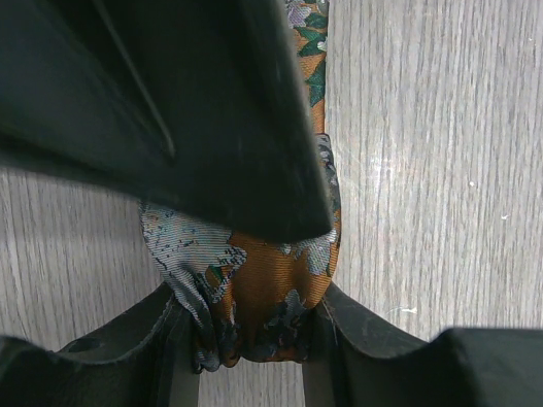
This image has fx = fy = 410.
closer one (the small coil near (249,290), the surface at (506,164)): The small coil near (249,290)
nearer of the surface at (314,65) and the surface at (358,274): The surface at (314,65)
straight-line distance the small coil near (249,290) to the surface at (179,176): 4.1 centimetres
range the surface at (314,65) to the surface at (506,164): 9.5 centimetres
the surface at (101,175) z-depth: 6.4 centimetres
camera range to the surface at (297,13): 9.4 centimetres
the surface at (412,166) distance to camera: 15.0 centimetres
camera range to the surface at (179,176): 6.7 centimetres
